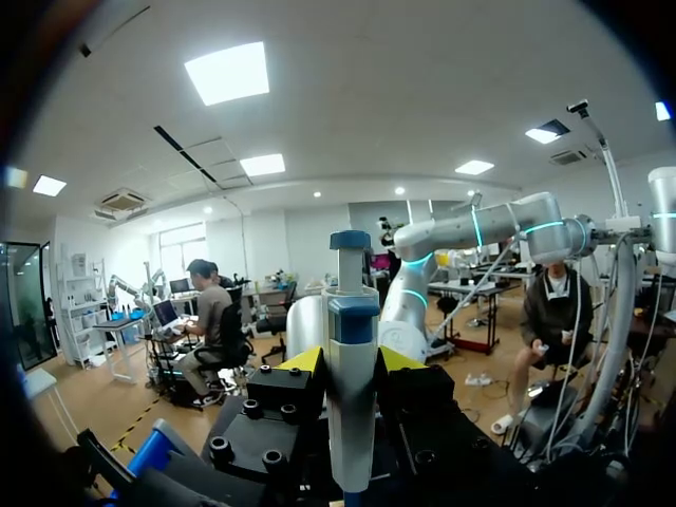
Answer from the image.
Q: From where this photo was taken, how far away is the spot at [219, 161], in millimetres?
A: 2336
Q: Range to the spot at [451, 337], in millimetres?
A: 2466
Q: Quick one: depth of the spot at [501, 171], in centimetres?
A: 368.2
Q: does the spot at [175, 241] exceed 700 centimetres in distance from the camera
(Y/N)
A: N
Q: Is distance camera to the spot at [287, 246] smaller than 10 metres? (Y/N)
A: Y
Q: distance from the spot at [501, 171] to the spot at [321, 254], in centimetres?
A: 453.7
